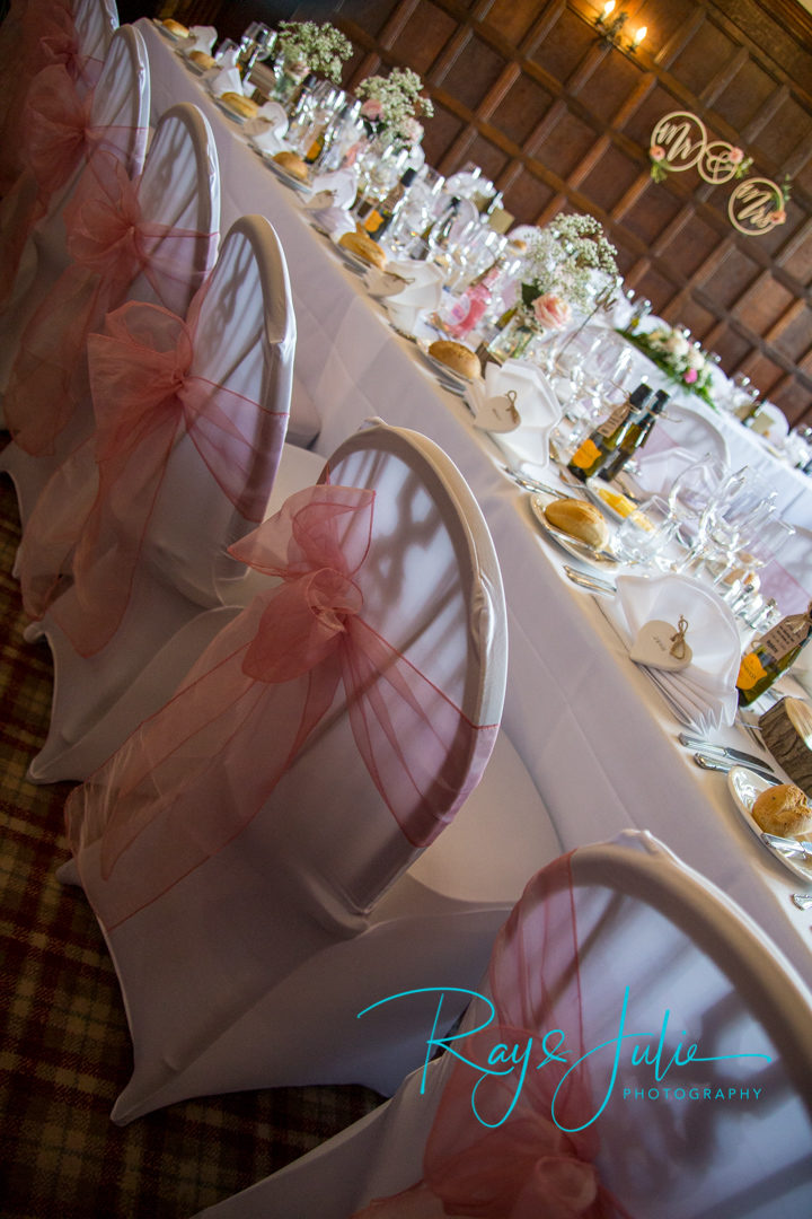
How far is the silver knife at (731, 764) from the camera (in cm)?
121.7
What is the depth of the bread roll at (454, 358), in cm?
219.5
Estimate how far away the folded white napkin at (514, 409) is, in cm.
194.5
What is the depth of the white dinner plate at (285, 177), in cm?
315.3
